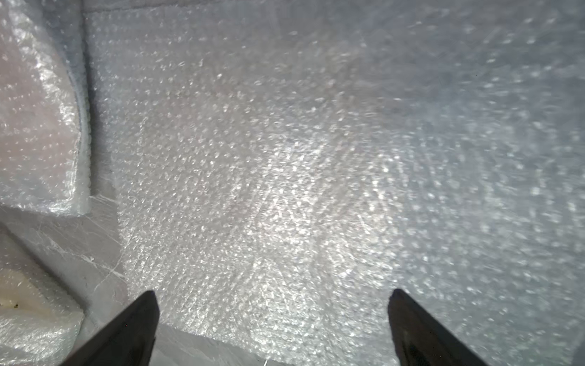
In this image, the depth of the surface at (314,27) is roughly 160 millimetres.
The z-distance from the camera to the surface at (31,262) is 332 millimetres.
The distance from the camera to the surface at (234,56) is 177 millimetres.
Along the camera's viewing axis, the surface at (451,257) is 195 millimetres out.
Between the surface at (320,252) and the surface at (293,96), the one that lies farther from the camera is the surface at (320,252).
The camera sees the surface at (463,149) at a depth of 167 millimetres.
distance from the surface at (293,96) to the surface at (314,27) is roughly 45 millimetres
